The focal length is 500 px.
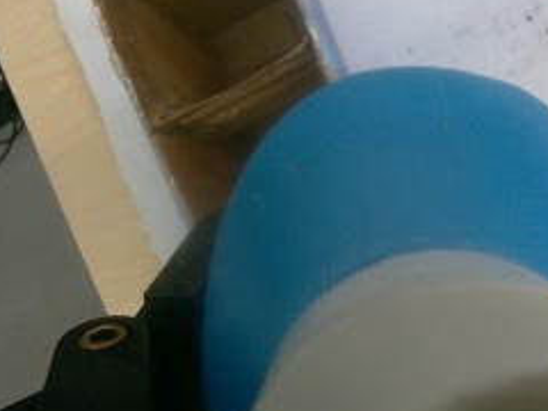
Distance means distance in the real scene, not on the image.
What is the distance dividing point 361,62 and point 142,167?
0.727 ft

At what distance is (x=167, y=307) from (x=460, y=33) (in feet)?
1.203

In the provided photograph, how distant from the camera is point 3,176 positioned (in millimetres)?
1308

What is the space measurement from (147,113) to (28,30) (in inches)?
11.82

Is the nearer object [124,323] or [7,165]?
[124,323]

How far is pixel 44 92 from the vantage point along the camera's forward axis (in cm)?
50.5

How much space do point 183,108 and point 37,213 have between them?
1.141 m

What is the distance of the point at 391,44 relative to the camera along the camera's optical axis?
1.295 ft

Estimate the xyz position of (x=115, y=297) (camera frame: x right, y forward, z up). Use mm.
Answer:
(-154, 506, -91)

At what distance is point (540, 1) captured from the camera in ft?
1.186

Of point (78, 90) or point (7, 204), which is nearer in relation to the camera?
point (78, 90)

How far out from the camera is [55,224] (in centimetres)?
128.3

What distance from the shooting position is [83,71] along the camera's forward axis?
0.489 m

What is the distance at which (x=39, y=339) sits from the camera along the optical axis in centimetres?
133.0

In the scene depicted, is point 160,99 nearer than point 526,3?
Yes

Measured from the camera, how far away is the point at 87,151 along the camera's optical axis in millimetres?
497

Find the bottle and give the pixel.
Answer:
(416, 208)

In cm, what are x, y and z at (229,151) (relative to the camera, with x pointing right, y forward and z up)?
(-3.0, 35.5, 3.8)
